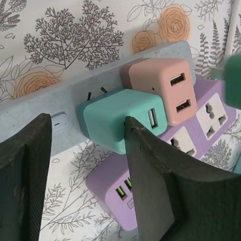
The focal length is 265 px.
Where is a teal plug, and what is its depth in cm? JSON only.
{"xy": [118, 121], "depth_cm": 14.9}
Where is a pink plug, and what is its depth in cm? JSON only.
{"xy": [162, 87], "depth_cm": 16.1}
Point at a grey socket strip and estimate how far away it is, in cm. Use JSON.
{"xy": [27, 107], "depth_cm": 17.1}
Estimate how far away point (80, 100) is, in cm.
18.7
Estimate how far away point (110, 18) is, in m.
0.224
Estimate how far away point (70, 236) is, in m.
0.225
